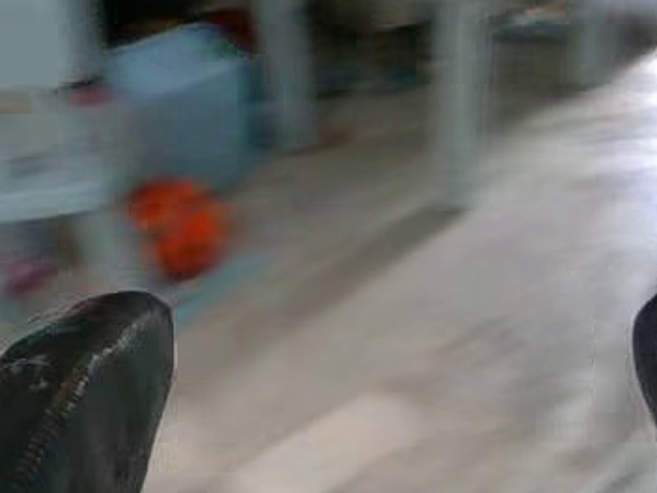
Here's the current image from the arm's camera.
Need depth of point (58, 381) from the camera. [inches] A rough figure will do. 3 in
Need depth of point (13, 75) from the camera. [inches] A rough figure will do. 40 in
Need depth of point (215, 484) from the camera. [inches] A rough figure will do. 40 in
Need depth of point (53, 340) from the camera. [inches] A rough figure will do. 3 in
